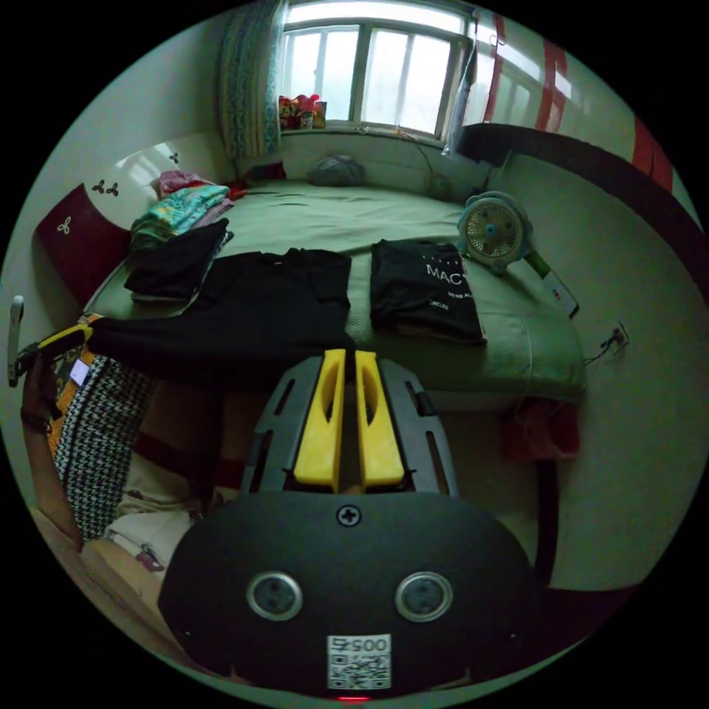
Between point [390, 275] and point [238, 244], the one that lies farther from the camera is point [238, 244].
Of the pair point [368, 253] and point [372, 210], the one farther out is point [372, 210].
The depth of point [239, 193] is 42.2 inches.
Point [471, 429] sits 35.6 inches from the camera.
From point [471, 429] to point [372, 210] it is 50.1 inches.
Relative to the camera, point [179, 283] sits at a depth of 19.9 inches.
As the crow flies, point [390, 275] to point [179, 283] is 26.6 inches.
